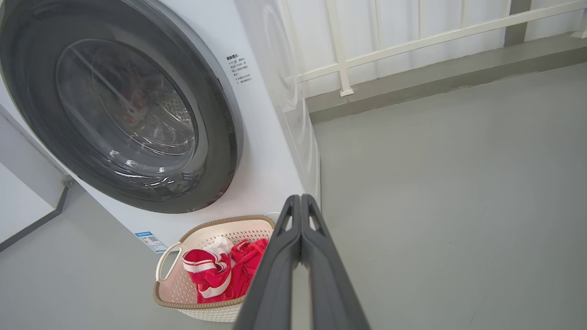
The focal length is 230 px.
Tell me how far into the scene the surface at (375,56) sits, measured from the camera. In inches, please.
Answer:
44
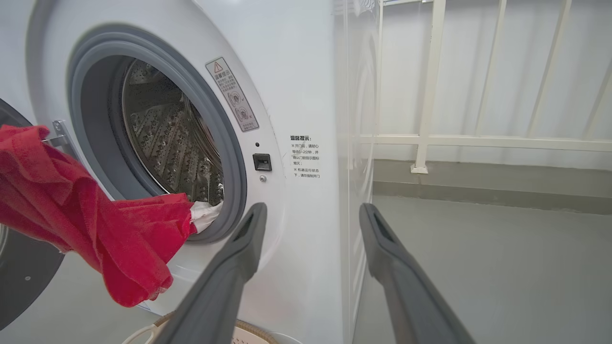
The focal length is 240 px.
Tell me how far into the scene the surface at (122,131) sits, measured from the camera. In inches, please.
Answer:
17
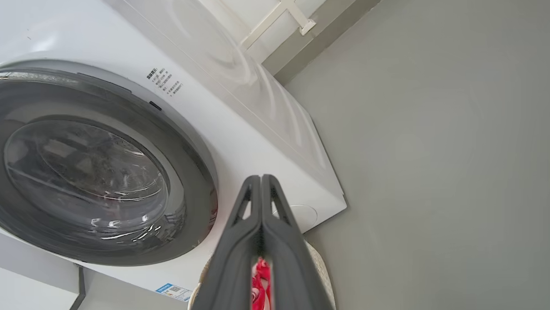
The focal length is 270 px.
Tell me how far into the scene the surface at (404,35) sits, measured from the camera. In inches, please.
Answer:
33
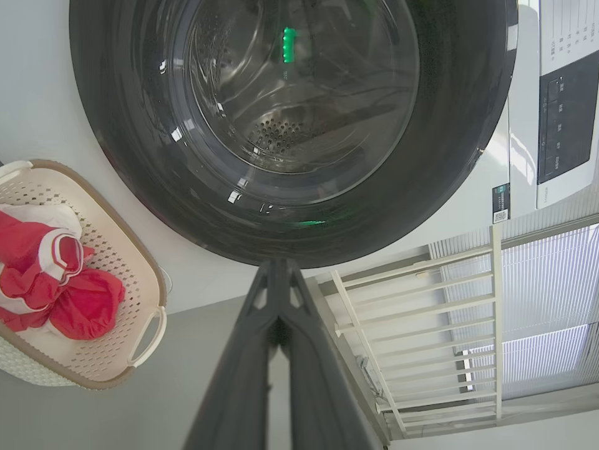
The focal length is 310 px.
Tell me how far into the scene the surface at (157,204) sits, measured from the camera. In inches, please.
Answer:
16
